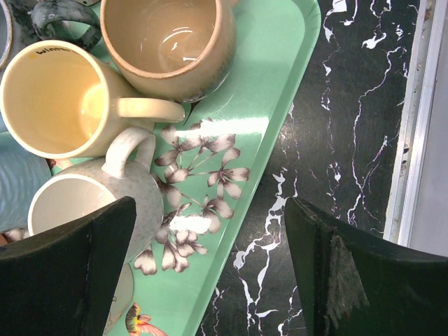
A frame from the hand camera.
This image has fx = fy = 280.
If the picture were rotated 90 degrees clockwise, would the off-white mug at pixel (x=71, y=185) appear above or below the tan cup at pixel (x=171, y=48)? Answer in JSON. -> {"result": "above"}
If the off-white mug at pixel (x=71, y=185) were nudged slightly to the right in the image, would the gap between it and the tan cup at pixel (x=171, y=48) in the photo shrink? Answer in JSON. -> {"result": "yes"}
